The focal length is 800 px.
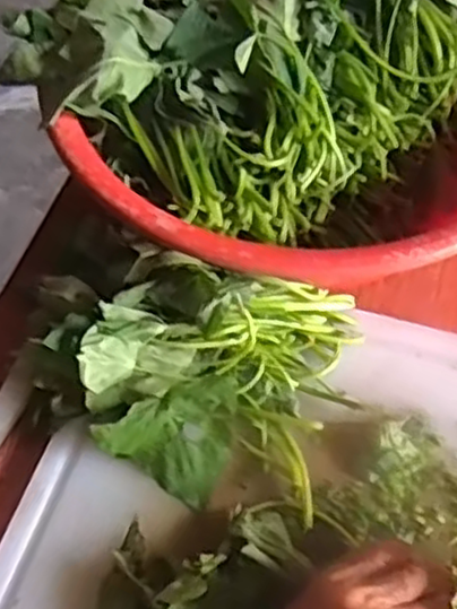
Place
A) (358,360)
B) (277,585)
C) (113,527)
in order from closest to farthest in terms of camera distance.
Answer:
(277,585), (113,527), (358,360)

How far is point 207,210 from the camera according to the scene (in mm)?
487

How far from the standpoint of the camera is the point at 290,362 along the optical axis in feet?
1.693

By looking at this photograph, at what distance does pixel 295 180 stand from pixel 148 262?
0.360 ft

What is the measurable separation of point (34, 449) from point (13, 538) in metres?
0.056

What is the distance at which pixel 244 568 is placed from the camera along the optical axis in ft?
1.419

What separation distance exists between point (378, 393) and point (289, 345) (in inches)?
2.61

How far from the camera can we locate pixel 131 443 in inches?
18.79

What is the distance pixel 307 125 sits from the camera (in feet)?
1.670

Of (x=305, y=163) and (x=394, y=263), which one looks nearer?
(x=394, y=263)

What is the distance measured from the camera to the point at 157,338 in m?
0.494

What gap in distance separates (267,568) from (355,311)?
19.6 centimetres

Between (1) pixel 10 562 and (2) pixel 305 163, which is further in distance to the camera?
(2) pixel 305 163

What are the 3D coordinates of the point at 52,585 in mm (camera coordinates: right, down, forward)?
(-100, 160, 456)

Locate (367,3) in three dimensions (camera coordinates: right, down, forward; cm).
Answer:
(10.1, -21.8, 58.3)

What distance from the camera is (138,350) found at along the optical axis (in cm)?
49.0

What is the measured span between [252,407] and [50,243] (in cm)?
20.6

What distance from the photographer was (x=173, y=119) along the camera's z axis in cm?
51.9

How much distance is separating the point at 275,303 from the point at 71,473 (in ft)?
0.543

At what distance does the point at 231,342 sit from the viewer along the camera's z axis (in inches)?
19.69

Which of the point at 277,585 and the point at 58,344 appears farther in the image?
the point at 58,344

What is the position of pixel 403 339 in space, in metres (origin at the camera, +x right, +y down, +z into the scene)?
(0.119, 0.024, 0.539)

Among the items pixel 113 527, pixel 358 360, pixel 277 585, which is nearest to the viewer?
pixel 277 585
